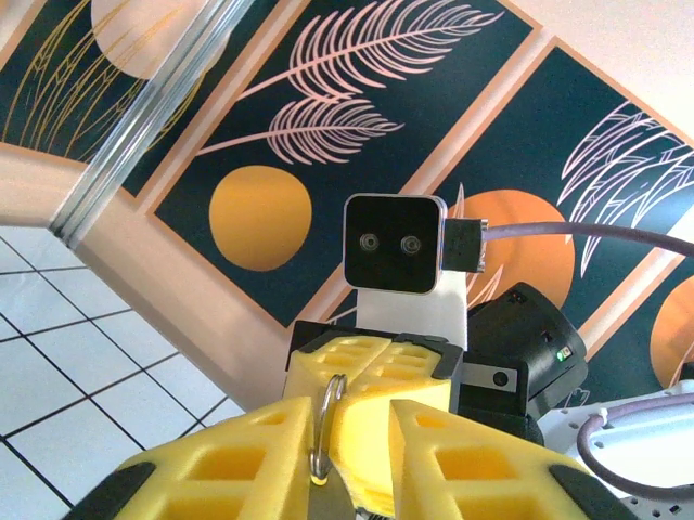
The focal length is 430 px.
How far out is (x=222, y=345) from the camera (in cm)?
73.6

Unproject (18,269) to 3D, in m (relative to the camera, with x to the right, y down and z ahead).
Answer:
(-0.425, 0.009, 0.553)

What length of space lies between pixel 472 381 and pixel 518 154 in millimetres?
568

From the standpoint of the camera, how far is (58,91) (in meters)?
0.571

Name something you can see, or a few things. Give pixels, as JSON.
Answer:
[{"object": "keyring", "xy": [326, 428]}]

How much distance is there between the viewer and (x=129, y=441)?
45.0 cm

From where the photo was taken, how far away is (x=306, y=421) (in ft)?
0.265

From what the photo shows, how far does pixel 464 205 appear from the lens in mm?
672

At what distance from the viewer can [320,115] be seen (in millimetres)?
696

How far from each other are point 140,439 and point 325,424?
0.451 meters

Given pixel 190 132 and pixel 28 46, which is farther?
pixel 190 132

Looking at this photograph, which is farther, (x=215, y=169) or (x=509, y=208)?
(x=215, y=169)

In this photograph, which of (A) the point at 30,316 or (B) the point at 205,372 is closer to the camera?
(A) the point at 30,316

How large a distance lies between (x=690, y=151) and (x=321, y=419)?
2.488 ft

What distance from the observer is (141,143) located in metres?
0.726

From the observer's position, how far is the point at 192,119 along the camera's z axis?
28.54 inches

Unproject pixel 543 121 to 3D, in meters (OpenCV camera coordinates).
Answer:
(0.303, -0.214, 0.649)

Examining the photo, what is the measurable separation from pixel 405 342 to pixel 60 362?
1.533 feet
